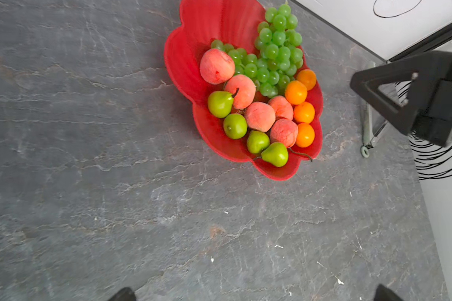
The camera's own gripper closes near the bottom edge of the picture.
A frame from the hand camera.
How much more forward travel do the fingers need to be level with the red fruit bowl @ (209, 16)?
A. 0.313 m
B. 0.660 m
A.
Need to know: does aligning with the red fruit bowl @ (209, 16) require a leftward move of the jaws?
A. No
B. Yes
B.
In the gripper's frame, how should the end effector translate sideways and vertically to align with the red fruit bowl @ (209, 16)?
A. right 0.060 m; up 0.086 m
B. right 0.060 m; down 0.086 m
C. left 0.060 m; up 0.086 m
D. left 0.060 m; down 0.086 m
C.
